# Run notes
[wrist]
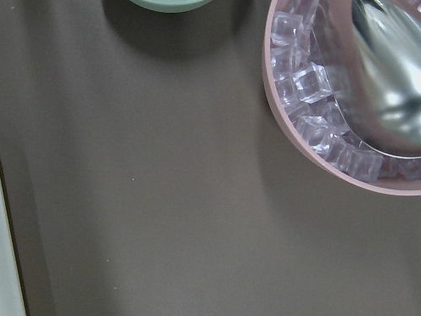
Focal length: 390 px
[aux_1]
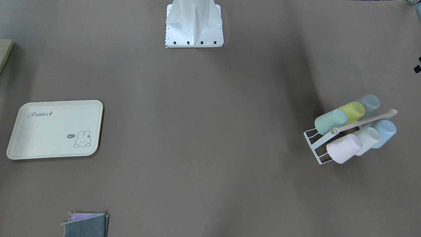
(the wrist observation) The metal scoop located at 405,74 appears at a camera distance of 28.1cm.
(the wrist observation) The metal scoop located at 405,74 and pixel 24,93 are 30.4cm apart.
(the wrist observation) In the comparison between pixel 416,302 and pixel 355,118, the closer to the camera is pixel 355,118.
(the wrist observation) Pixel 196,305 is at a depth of 34.5cm.
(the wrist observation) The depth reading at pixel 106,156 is 34.4cm.
